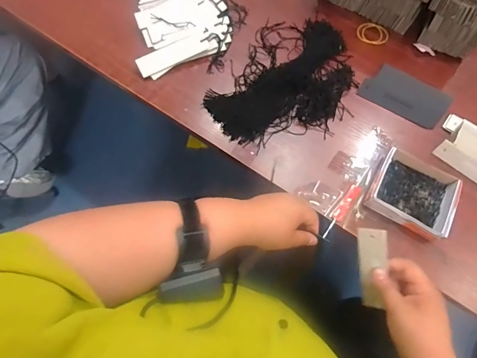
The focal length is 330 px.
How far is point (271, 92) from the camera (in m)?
0.568
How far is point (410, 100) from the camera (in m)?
0.567
